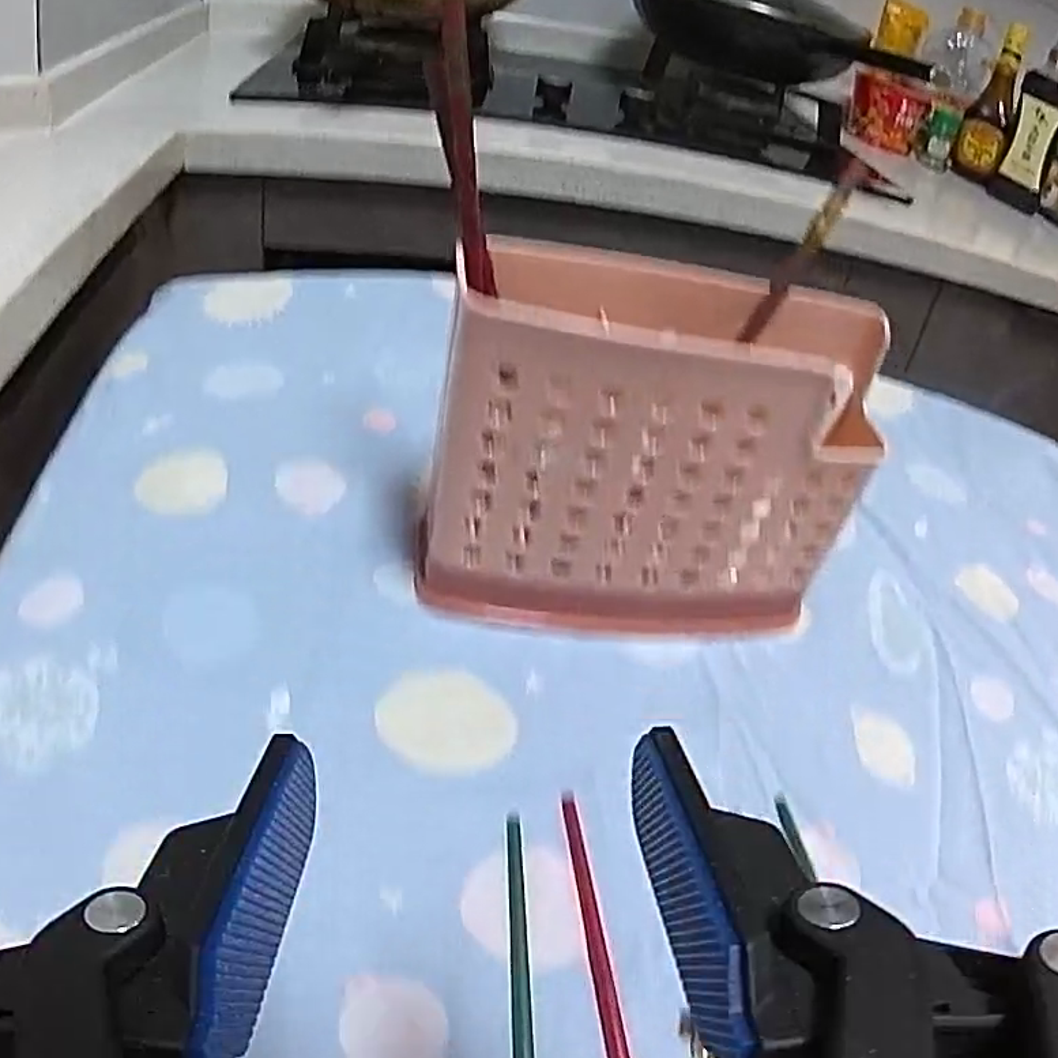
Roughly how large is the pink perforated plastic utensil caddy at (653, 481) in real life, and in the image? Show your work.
True size ≈ 15.9 cm
Edge pixels: (631, 632), (687, 265)
Size in pixels = √((687 - 631)² + (632 - 265)²) = 371 px
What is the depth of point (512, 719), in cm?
32.2
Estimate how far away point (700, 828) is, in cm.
9.2
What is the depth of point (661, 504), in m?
0.32
